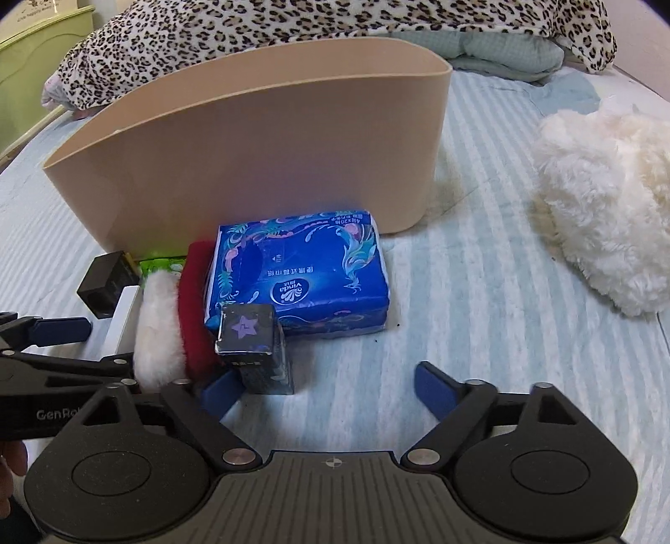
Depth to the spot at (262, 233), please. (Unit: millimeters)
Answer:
177 millimeters
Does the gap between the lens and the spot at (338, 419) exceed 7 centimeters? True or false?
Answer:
true
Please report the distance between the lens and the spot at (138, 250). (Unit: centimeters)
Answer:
20.7 centimeters
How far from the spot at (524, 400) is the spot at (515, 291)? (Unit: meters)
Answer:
0.122 meters
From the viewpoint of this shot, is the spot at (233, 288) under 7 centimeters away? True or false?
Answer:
false
